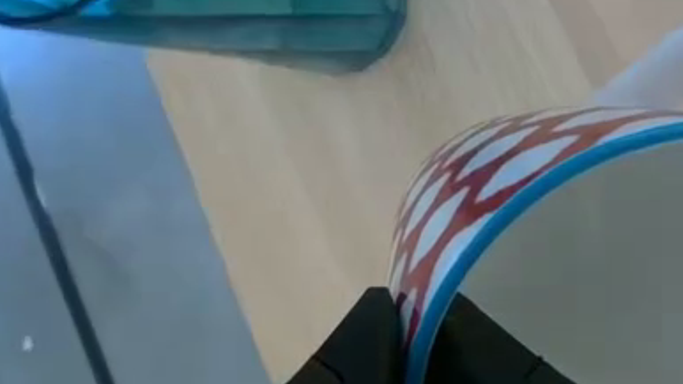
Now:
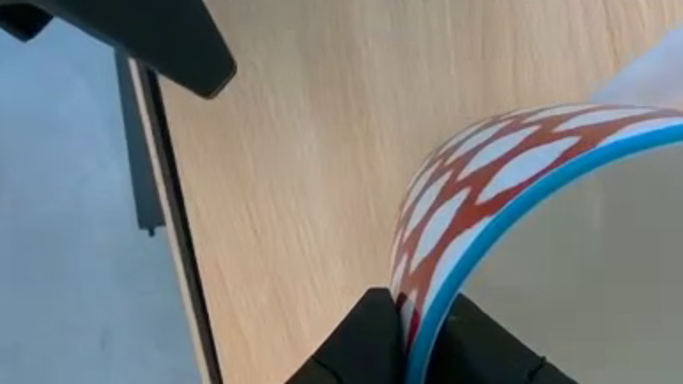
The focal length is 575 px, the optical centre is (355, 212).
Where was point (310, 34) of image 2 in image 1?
[304, 160]
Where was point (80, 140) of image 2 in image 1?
[189, 237]
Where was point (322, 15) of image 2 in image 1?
[310, 143]
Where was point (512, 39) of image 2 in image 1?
[453, 134]
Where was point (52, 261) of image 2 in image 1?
[183, 349]
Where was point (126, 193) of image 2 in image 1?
hidden
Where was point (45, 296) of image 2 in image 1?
[182, 382]
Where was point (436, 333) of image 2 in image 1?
on the gripper
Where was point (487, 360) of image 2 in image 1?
on the gripper
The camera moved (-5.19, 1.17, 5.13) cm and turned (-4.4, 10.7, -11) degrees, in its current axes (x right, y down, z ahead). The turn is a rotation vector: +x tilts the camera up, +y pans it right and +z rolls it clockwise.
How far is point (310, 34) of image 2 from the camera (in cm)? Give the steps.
Same point in image 1: (304, 160)
Lens distortion: small
Without the rotation = (304, 160) rotated by (4.4, -10.7, 11) degrees = (208, 93)
Shift in x = 208 − 310 = -102 px
Pixels from centre = 208 − 355 = -147 px
Depth = (focal length × move right − pixels from centre × move ahead) / shift = (575 × (-5.19) − (-147) × 5.13) / (-102) = (-2984.25 − (-754.11)) / (-102) = -2230.14 / (-102) = 21.9 cm
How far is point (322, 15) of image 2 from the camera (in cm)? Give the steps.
Same point in image 1: (310, 143)
Lens distortion: small
Without the rotation = (310, 143) rotated by (4.4, -10.7, 11) degrees = (218, 77)
Shift in x = 218 − 322 = -104 px
Pixels from centre = 218 − 355 = -137 px
Depth = (focal length × move right − pixels from centre × move ahead) / shift = (575 × (-5.19) − (-137) × 5.13) / (-104) = (-2984.25 − (-702.81)) / (-104) = -2281.44 / (-104) = 21.9 cm
